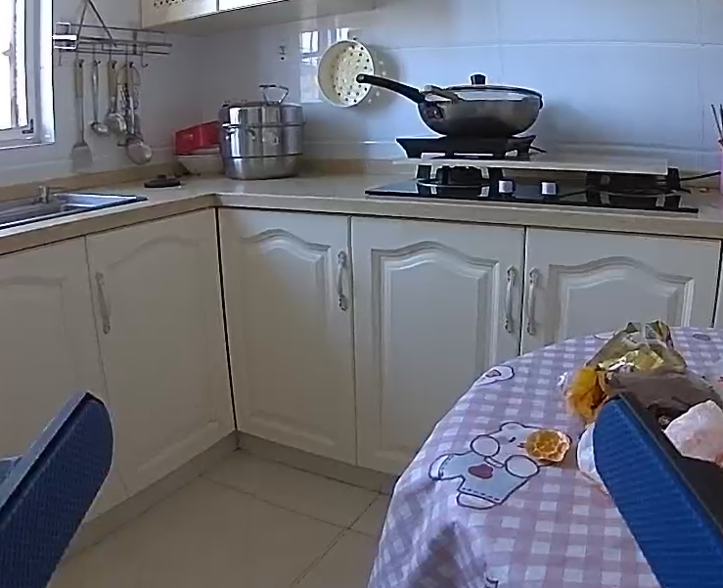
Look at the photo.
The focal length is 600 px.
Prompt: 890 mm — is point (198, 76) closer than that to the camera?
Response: no

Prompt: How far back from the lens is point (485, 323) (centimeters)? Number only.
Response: 129.1

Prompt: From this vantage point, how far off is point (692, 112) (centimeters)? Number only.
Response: 143.2

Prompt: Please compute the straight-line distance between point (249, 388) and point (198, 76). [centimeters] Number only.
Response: 122.0

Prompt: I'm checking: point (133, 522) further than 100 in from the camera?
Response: no

